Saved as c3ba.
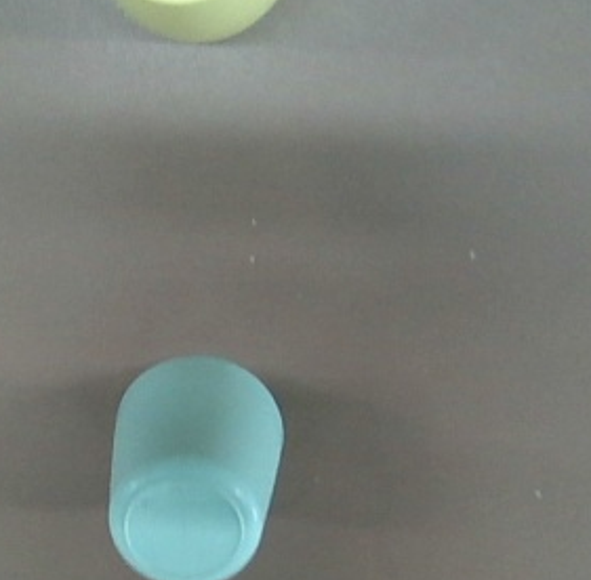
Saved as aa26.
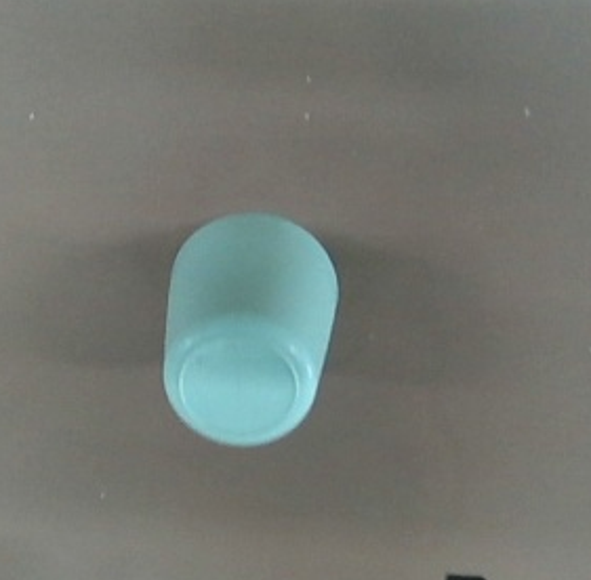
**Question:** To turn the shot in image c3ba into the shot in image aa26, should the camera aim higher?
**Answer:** no

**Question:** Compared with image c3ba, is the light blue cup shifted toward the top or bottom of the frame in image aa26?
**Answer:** top

